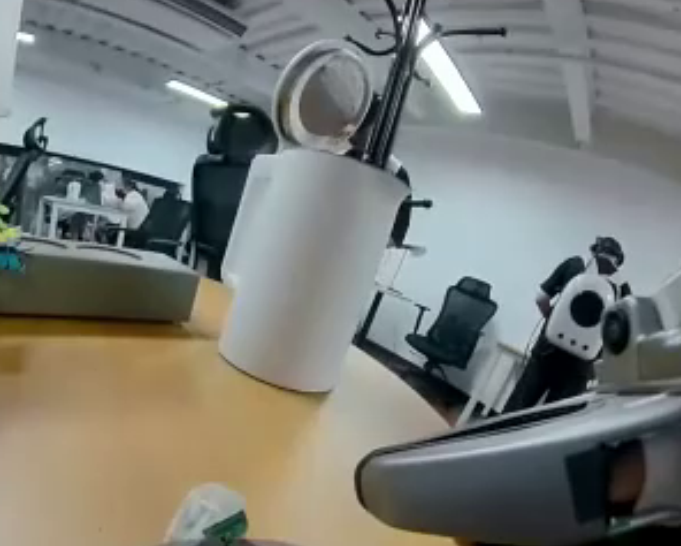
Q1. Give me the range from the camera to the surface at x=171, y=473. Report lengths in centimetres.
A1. 14 centimetres

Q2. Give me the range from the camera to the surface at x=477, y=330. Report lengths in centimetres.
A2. 322 centimetres

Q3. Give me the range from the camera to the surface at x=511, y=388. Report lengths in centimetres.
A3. 324 centimetres

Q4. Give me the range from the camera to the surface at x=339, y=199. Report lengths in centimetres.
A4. 29 centimetres

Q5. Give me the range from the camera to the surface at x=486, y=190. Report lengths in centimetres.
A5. 370 centimetres

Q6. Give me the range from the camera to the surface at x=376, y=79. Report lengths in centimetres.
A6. 381 centimetres

